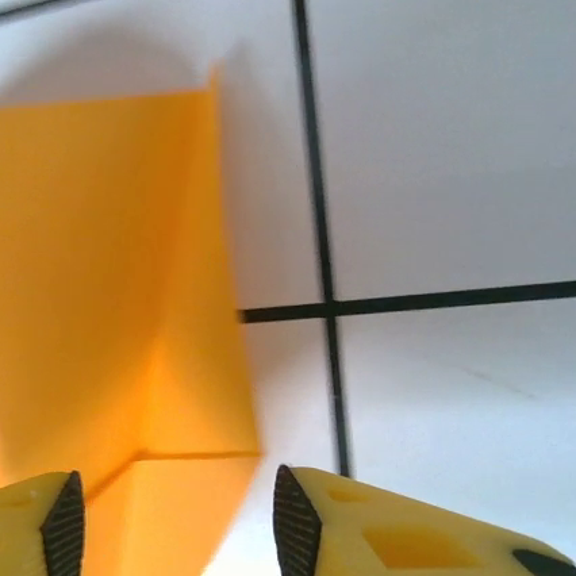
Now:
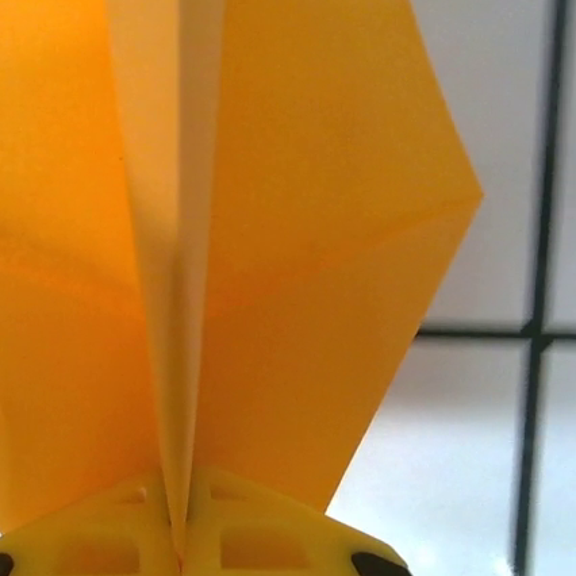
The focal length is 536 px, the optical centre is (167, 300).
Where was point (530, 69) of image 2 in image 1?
[295, 111]
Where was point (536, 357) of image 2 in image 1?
[335, 325]
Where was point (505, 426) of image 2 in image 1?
[321, 383]
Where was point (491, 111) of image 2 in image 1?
[273, 144]
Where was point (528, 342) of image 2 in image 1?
[327, 314]
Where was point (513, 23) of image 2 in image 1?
[278, 81]
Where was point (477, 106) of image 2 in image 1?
[263, 141]
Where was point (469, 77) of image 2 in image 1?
[255, 122]
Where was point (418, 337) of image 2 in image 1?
[246, 319]
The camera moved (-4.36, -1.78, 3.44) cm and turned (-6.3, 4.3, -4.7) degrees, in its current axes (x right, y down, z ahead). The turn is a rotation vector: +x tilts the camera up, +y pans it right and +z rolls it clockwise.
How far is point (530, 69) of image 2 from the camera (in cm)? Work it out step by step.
Match in image 1: (295, 111)
Lens distortion: small
With the camera's turn undone = (295, 111) rotated by (6.3, -4.3, 4.7) degrees = (276, 56)
Disparity in x = 276 − 530 = -254 px
Pixels from centre = 276 − 167 = 109 px
Depth = (focal length × move right − pixels from centre × move ahead) ÷ disparity = (536 × (-4.36) − 109 × 3.44) ÷ (-254) = (-2336.96 − 374.96) ÷ (-254) = -2711.92 ÷ (-254) = 10.7 cm
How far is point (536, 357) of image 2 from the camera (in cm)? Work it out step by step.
Match in image 1: (335, 325)
Lens distortion: small
With the camera's turn undone = (335, 325) rotated by (6.3, -4.3, 4.7) degrees = (292, 278)
Disparity in x = 292 − 536 = -244 px
Pixels from centre = 292 − 167 = 125 px
Depth = (focal length × move right − pixels from centre × move ahead) ÷ disparity = (536 × (-4.36) − 125 × 3.44) ÷ (-244) = (-2336.96 − 430) ÷ (-244) = -2766.96 ÷ (-244) = 11.3 cm
